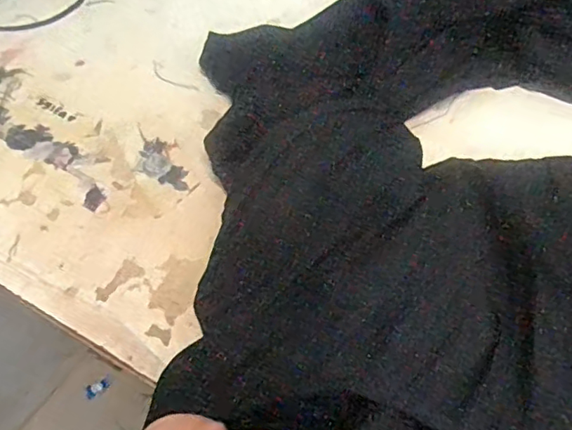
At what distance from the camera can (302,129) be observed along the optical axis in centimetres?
42.8

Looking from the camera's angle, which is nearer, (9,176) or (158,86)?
(9,176)

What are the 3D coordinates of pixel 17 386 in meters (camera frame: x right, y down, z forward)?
(-0.470, 0.301, 0.970)

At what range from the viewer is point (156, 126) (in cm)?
48.4

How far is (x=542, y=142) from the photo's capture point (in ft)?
1.499

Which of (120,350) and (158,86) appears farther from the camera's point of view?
(158,86)

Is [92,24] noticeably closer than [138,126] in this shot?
No

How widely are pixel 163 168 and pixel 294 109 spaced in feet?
0.389

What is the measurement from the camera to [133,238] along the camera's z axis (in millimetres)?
416

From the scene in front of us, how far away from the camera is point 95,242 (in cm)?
41.5

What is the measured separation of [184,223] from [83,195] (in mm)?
90

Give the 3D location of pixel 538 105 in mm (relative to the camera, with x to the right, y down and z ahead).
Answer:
(225, -97, 485)

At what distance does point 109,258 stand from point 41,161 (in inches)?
4.85

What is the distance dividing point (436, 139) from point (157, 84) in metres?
0.259

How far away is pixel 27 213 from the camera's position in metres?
0.432

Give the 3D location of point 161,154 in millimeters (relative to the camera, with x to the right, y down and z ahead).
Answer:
(-104, -51, 465)

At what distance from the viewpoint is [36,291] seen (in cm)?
39.4

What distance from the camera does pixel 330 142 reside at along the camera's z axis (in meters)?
0.416

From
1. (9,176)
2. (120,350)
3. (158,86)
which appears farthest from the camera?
(158,86)

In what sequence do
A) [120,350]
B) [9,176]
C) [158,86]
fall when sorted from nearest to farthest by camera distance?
[120,350] → [9,176] → [158,86]

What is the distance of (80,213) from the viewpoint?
16.99 inches

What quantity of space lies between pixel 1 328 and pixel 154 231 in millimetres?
610

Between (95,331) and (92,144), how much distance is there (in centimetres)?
17.6
